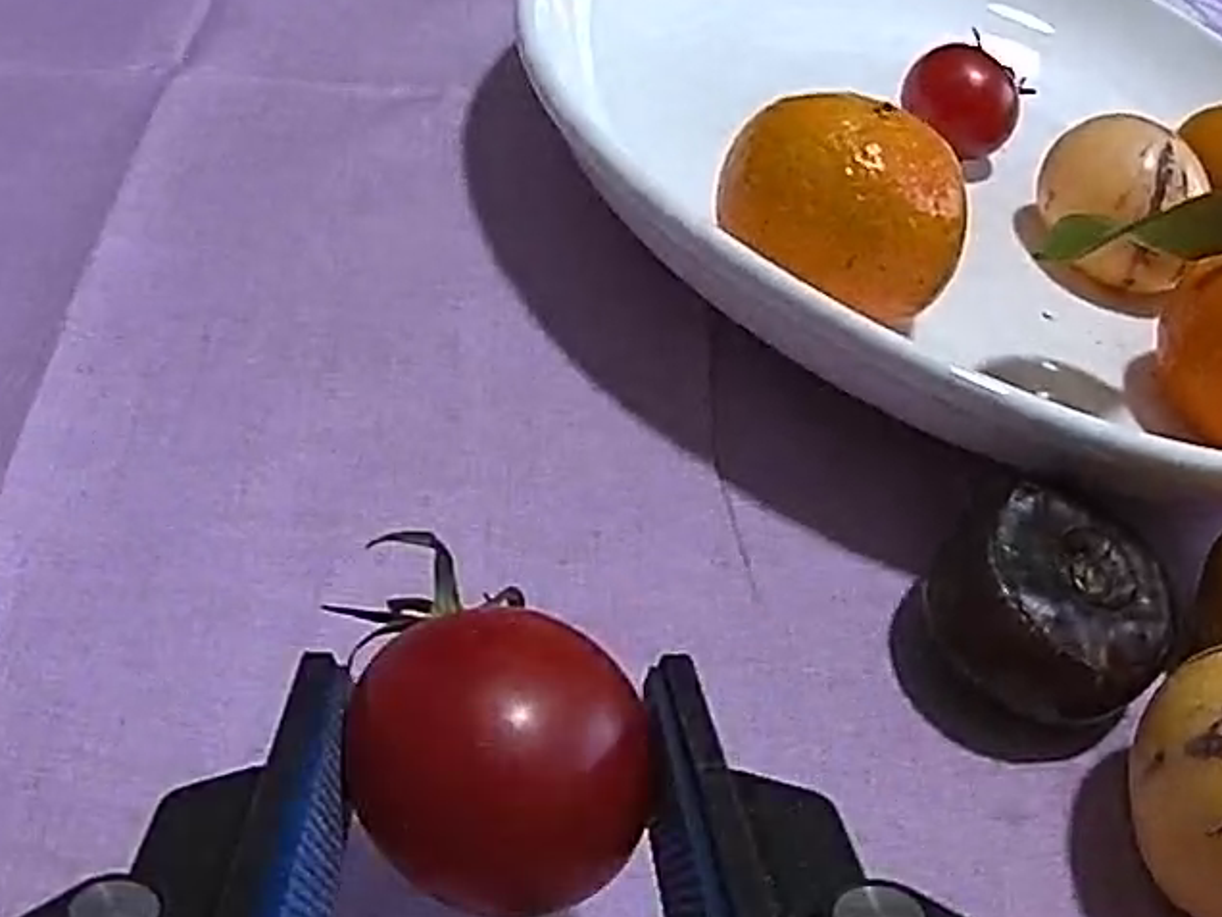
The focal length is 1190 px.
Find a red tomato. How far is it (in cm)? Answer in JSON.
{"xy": [498, 758], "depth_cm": 10.3}
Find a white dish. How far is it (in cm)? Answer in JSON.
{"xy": [686, 2], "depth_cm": 31.3}
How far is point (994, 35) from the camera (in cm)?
34.6
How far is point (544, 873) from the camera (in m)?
0.104
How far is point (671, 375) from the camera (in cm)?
22.2
